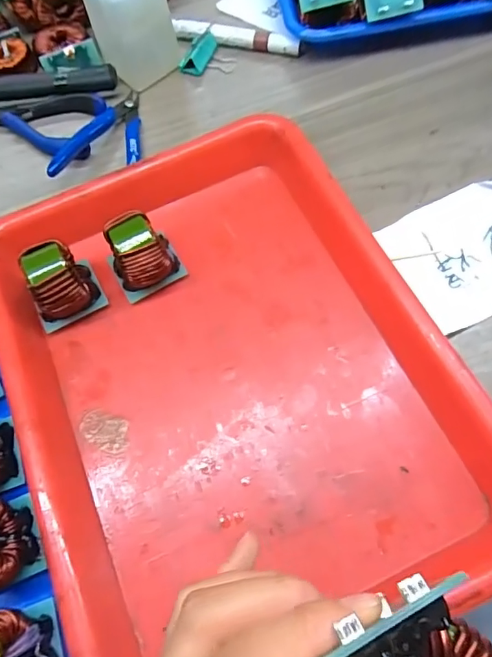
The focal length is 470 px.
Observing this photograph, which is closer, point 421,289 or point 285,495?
point 285,495

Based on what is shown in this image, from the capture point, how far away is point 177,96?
432 millimetres

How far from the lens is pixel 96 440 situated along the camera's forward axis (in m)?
0.300

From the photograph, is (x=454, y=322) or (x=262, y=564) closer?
(x=262, y=564)

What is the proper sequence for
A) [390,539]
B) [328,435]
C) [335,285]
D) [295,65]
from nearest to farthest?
[390,539] < [328,435] < [335,285] < [295,65]

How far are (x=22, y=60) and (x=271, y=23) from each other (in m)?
0.240

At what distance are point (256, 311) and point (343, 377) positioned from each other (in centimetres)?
7.5

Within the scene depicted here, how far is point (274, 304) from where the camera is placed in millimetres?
328

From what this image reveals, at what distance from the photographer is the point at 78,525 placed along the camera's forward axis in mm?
262

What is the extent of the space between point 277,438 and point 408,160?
24.9 centimetres

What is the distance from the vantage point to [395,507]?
10.59 inches

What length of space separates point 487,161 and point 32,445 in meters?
0.385

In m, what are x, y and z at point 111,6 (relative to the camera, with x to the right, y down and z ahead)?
(-0.106, -0.254, 0.370)

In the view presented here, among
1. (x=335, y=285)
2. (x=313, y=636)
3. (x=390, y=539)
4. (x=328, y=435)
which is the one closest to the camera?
(x=313, y=636)

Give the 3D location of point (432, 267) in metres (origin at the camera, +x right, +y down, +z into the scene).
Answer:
(0.134, -0.043, 0.336)

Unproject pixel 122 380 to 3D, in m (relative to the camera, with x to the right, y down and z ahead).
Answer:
(-0.084, 0.035, 0.317)

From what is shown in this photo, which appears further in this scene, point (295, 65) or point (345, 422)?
point (295, 65)

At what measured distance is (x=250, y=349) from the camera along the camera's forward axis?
12.51 inches

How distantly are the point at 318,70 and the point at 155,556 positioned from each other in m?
0.418

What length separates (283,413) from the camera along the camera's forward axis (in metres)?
0.298

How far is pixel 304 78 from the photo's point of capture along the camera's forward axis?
42.6cm

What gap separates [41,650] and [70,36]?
0.482 metres

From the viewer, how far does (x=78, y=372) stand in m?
0.323
